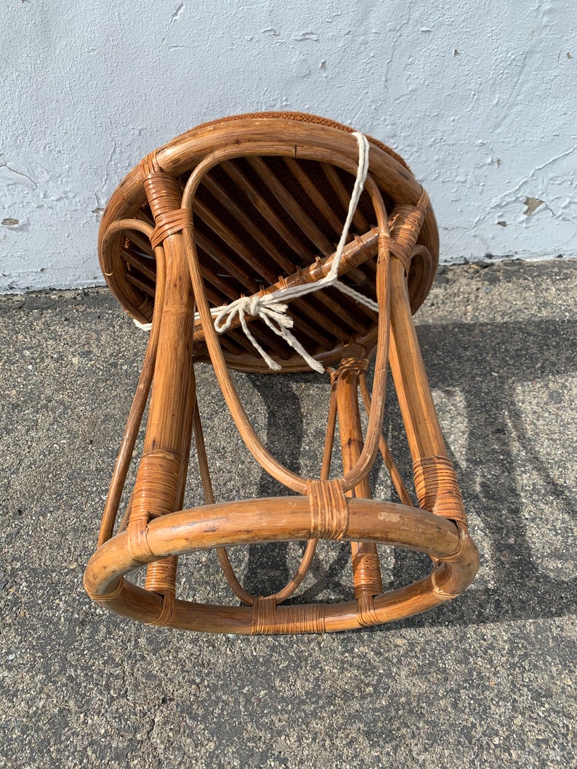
the wrapped joint at (152, 499) width, estimated ... 1.5 in
the vertical bamboo support at (168, 399) length estimate ... 15.7 in
length of the wrapped joint at (152, 499) ... 3.9 in
the vertical bamboo support at (168, 399) width ... 1.5 in
